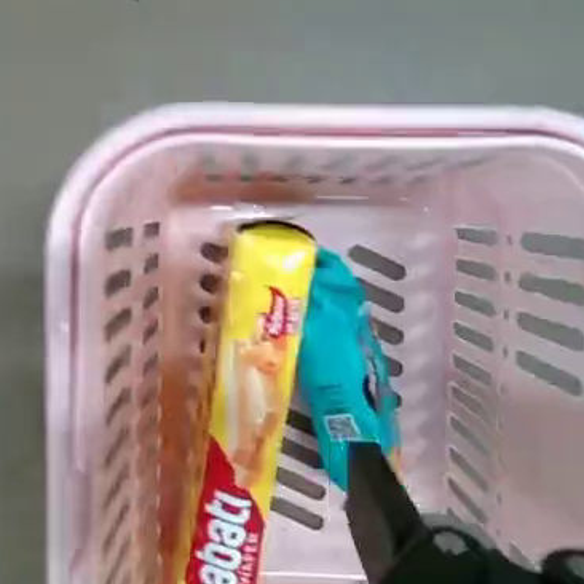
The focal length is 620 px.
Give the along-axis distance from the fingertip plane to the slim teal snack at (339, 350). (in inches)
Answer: around 5.6 in
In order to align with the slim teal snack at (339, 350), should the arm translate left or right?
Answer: right
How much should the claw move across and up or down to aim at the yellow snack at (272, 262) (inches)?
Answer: right by 1.4 in, up by 1.2 in
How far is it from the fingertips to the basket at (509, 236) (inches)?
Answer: around 7.3 in
